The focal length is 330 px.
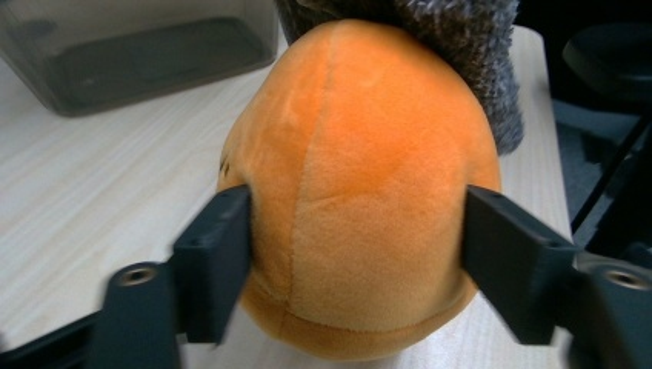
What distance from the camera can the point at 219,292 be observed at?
0.222 ft

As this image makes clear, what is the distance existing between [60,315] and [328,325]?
0.154 meters

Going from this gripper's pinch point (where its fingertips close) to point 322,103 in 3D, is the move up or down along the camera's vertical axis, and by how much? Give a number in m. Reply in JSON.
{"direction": "up", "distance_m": 0.026}

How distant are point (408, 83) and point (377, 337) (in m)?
0.066

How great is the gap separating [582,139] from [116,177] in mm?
1575

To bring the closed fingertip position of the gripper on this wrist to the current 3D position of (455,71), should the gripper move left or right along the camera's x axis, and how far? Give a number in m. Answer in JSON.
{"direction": "right", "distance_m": 0.030}

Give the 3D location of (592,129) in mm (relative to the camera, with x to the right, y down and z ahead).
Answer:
(1030, -207, 1267)

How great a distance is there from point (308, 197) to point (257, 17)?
0.245 meters

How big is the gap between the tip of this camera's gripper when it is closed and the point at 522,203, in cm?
16.1

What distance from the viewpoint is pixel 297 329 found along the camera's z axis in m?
0.087

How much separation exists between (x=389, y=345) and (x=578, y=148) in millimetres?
1515

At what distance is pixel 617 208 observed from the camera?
392 mm

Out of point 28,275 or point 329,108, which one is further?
point 28,275

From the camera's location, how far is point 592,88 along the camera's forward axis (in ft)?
0.839

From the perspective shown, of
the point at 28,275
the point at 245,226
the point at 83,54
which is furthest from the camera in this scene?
the point at 83,54

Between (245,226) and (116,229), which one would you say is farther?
(116,229)

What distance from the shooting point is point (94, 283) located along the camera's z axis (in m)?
0.173

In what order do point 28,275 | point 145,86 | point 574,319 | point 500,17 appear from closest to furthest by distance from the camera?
1. point 574,319
2. point 500,17
3. point 28,275
4. point 145,86

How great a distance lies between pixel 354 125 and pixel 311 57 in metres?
0.023

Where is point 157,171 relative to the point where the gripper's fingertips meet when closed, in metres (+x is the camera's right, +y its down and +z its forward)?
(-0.124, -0.015, 0.112)

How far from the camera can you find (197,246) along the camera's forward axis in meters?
0.063

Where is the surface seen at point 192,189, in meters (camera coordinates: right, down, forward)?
(-0.085, 0.004, 0.216)

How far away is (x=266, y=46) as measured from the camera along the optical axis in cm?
29.9

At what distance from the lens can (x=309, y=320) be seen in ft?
0.277

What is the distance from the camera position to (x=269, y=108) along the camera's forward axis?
8.7 centimetres

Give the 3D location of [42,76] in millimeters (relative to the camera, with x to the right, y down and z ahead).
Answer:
(-194, -74, 227)

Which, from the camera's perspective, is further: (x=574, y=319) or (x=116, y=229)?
(x=116, y=229)
